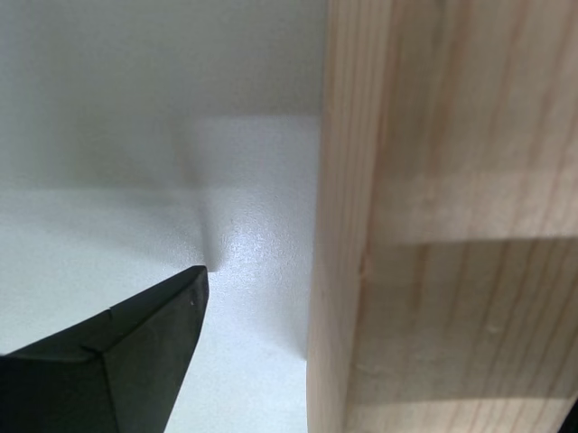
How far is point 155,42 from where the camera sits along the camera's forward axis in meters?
0.08

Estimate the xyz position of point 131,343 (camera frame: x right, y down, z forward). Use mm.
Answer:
(-30, 23, 64)

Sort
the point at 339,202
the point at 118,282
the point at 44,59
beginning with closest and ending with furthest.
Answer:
the point at 339,202 < the point at 44,59 < the point at 118,282

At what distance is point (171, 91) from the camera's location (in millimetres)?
89

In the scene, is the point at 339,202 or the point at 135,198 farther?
the point at 135,198

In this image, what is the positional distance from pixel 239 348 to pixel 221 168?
7.0 cm

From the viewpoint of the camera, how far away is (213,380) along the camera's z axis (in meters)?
0.14

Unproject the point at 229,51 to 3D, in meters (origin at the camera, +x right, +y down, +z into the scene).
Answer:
(-0.016, -0.042, 0.086)

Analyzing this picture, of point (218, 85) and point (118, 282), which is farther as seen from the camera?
point (118, 282)

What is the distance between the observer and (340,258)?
0.06 meters

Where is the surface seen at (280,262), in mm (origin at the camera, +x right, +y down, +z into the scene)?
(-5, 14, 114)

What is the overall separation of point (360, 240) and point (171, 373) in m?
0.06

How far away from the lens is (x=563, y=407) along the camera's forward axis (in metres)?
0.05

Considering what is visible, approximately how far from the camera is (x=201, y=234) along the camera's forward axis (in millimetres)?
108

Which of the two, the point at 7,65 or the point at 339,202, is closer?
the point at 339,202

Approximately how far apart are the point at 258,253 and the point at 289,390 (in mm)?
65

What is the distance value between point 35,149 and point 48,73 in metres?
0.02

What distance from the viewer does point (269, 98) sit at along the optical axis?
9.1 centimetres

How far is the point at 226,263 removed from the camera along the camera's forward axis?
11.3cm

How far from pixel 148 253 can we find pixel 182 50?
6.1 centimetres

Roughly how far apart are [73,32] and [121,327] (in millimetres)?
71

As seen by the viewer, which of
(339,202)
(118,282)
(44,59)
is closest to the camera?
(339,202)

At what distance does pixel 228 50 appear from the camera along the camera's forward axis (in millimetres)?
86
